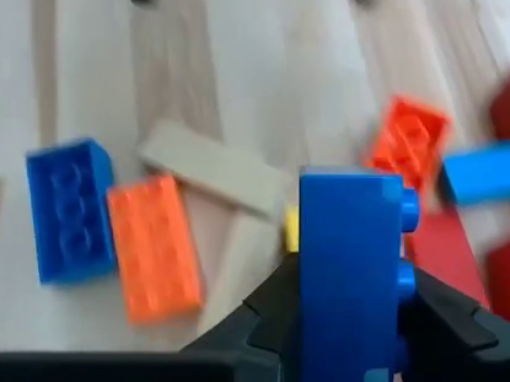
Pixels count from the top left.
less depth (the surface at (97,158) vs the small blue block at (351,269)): The small blue block at (351,269)
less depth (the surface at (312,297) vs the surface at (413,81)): The surface at (312,297)
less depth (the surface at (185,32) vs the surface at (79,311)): The surface at (79,311)
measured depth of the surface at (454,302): 7.1 cm
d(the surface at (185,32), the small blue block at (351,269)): 21.4 cm
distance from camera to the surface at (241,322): 6.7 cm
